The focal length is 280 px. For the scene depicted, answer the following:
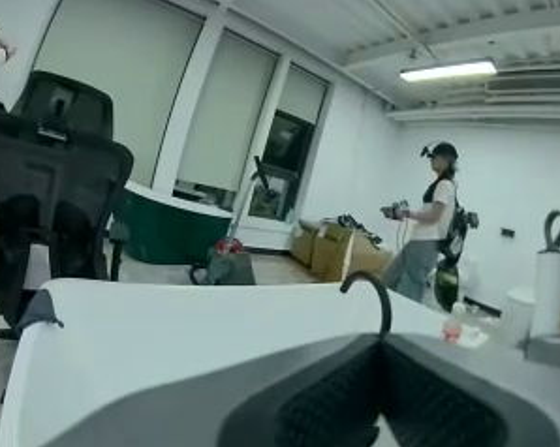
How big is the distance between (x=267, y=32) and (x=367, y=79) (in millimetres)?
1486

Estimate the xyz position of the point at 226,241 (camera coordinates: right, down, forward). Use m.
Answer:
(-0.401, 0.134, 2.200)

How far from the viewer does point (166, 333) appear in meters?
0.80

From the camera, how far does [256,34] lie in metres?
2.99

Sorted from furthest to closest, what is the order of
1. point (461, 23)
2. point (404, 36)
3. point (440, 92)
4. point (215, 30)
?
point (440, 92), point (215, 30), point (404, 36), point (461, 23)

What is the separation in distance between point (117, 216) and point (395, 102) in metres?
3.90

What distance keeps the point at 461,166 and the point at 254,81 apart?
2909 mm

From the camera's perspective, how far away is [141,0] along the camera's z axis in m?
2.48

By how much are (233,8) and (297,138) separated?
176.4cm

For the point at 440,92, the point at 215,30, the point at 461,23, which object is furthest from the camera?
the point at 440,92

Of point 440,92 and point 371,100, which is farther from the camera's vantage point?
point 371,100

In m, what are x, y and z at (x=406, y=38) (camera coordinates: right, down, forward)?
(1.222, -1.954, 2.369)

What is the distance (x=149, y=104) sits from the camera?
288.1 centimetres

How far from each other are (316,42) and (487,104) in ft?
7.42

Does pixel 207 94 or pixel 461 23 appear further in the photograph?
pixel 207 94

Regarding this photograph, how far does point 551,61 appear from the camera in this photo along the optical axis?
1.55 m

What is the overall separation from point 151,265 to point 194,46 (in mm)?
2266

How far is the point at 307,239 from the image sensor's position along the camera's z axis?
11.170 ft

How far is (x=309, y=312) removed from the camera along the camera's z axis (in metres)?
1.10

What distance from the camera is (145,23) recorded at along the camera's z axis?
258.3 centimetres

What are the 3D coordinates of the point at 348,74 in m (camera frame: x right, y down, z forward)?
(0.830, -2.003, 3.391)

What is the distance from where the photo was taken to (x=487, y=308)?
2674 mm
